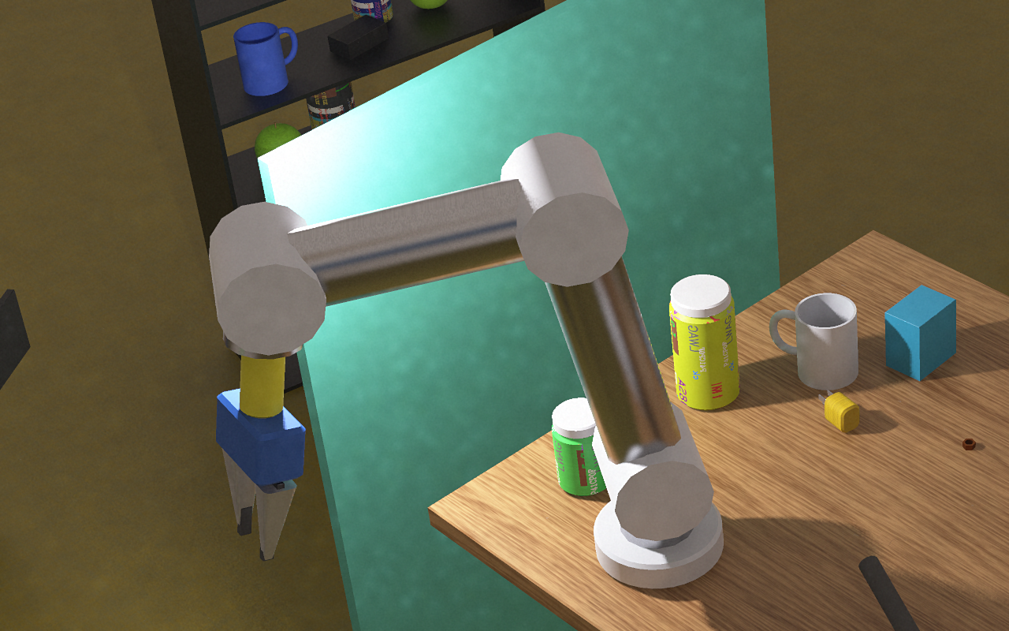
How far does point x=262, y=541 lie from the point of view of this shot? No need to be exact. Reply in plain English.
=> In this image, the depth of point x=262, y=541 is roughly 2.5 metres.
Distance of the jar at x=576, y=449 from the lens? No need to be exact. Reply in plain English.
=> As far as I can tell, the jar at x=576, y=449 is 2.7 metres from the camera.
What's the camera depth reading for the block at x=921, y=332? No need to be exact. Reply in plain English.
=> The block at x=921, y=332 has a depth from the camera of 2.8 metres.
